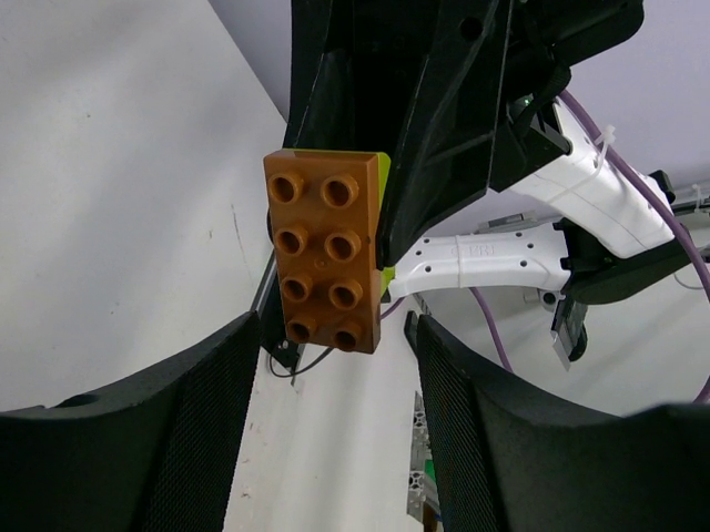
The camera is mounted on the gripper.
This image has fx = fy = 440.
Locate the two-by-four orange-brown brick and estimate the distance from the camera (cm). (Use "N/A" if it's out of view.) [324, 249], 12.7 centimeters
